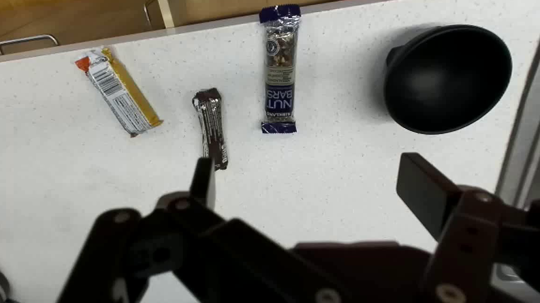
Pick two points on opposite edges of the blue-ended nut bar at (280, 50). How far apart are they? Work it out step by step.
Actual span ≈ 15.8 cm
Endpoints: (280, 5), (280, 133)
Span in the image = 133 - 5 = 128 px
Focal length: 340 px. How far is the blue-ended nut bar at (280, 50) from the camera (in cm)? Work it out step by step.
Distance from the camera = focal length × actual span / span in the image = 340 × 15.8 / 128 = 42.0 cm
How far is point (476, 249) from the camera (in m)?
0.08
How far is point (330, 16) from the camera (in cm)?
38.6
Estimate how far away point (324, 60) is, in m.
0.41
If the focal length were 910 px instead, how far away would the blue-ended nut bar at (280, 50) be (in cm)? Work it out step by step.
Distance from the camera = focal length × actual span / span in the image = 910 × 15.8 / 128 = 112.3 cm
